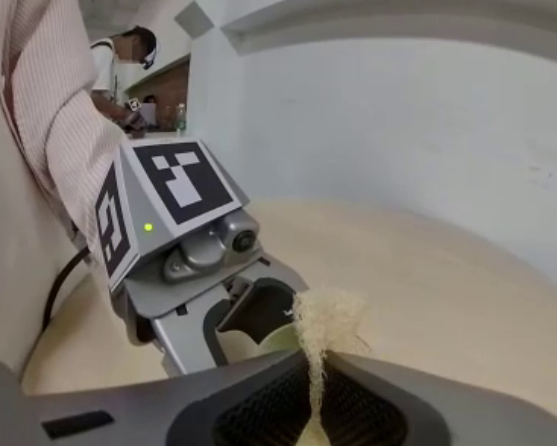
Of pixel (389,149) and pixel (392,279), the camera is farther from pixel (389,149).
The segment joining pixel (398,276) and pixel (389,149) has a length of 21 in.
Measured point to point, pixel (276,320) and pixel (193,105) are 64 in apart.
